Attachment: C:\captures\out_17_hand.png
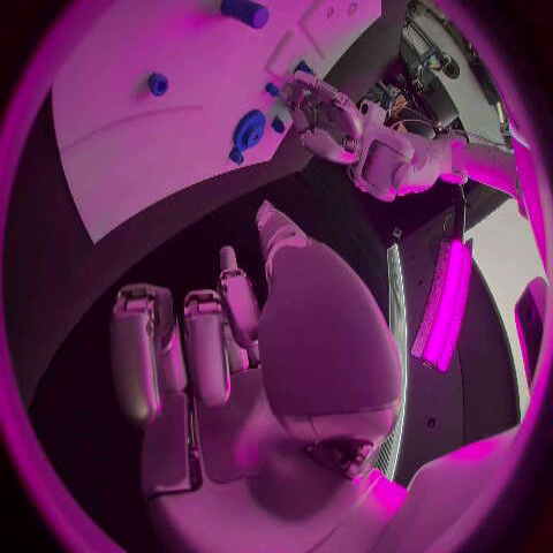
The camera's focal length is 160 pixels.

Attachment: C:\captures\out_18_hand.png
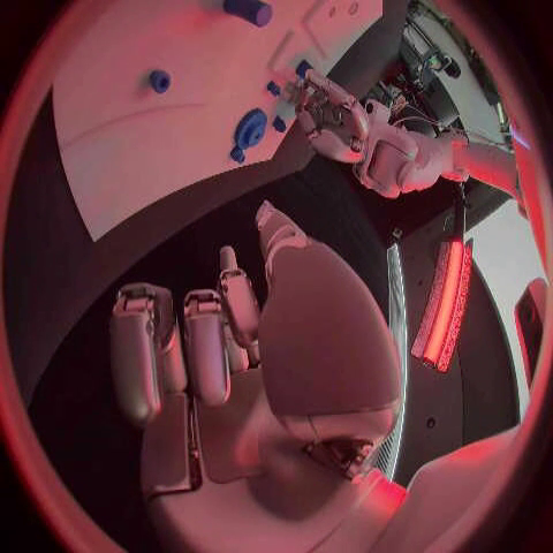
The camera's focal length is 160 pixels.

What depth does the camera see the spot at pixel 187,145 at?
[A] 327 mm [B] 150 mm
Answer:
[B]
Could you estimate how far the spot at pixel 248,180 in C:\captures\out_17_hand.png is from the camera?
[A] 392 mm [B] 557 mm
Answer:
[A]
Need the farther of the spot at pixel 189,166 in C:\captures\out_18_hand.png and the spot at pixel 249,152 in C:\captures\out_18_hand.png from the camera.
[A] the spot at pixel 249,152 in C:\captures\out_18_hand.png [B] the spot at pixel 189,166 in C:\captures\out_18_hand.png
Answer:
[A]
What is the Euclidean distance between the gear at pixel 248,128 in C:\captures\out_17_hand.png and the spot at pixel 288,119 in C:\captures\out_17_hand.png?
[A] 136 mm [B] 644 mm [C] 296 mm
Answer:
[A]
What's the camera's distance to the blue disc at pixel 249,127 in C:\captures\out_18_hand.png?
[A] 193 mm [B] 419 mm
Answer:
[A]
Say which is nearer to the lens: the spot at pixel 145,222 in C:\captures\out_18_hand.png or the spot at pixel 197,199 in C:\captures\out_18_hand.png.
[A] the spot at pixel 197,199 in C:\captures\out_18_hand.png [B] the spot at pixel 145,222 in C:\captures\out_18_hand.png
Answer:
[B]
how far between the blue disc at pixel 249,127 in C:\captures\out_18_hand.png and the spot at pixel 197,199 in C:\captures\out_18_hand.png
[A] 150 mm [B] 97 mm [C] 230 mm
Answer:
[A]
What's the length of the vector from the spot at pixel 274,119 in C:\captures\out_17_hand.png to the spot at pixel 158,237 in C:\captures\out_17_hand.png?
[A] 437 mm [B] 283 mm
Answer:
[B]
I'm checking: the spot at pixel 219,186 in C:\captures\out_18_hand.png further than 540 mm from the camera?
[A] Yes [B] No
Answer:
[B]
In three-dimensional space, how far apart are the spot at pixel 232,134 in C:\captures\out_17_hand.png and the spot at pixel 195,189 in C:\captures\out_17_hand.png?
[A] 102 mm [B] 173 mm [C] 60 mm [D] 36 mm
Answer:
[A]
